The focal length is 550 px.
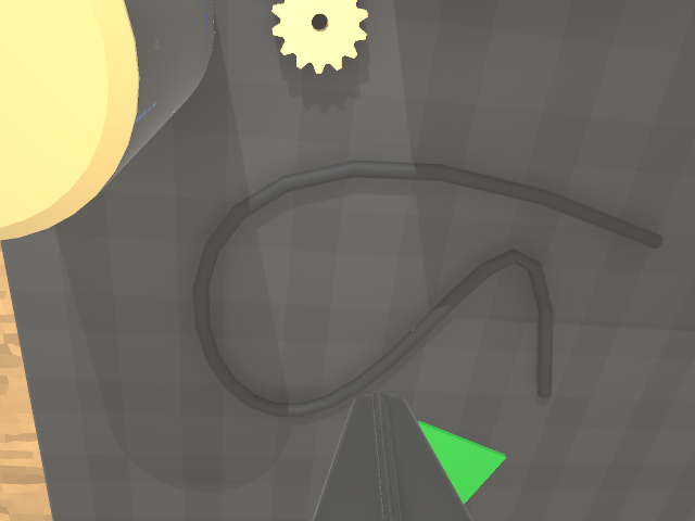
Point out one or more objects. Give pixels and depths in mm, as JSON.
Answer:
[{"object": "gear", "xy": [319, 39], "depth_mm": 188}, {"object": "can", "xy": [87, 96], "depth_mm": 97}]

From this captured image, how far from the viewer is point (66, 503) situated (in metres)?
0.29

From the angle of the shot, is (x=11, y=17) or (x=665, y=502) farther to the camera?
(x=665, y=502)

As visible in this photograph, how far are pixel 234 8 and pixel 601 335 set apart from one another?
0.728ft

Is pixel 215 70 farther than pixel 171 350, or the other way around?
pixel 171 350

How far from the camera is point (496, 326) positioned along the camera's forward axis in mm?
262

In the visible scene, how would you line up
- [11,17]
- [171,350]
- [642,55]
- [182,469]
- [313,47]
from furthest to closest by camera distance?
1. [182,469]
2. [171,350]
3. [642,55]
4. [313,47]
5. [11,17]

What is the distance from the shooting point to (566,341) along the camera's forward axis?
0.886 ft

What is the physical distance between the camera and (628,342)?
27.3cm

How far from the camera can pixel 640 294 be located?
0.855 ft

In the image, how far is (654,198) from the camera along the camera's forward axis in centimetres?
23.8

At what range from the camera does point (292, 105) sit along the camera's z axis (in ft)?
0.68

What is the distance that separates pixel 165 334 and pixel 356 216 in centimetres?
10.3

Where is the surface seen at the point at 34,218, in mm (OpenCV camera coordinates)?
(-61, -8, 107)

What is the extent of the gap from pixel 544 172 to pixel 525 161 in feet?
0.03

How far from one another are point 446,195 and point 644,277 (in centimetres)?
10.7

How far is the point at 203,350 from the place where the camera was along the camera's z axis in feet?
0.81

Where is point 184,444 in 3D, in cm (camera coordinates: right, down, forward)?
(-8.4, 9.4, 28.1)
